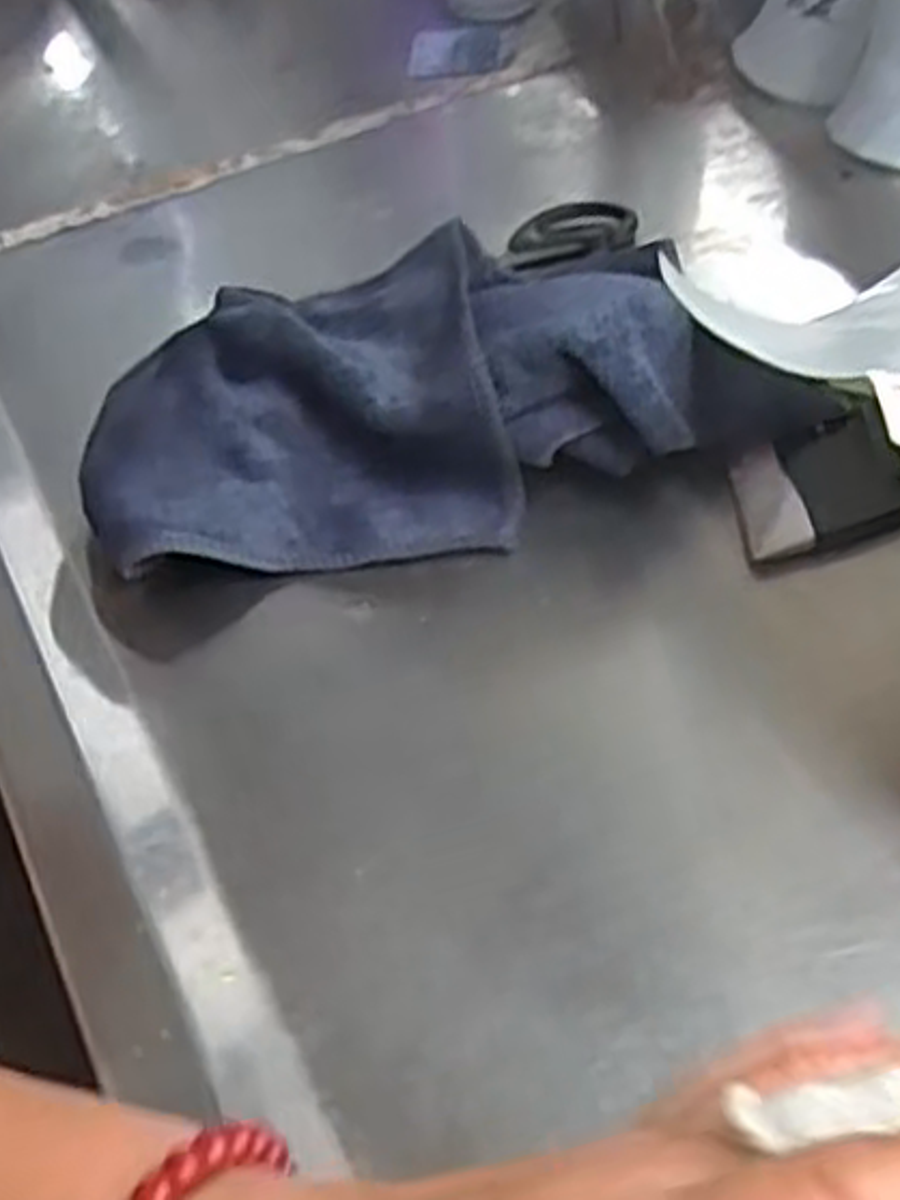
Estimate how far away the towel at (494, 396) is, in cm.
46.9
